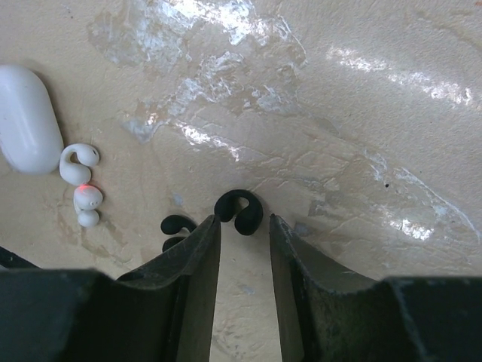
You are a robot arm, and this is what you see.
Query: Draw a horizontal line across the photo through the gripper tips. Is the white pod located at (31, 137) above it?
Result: Yes
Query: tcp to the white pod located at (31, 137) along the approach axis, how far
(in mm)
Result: 51
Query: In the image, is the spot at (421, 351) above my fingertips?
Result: No
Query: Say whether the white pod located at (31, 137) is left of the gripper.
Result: Yes
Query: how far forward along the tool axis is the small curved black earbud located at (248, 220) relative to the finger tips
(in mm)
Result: 9
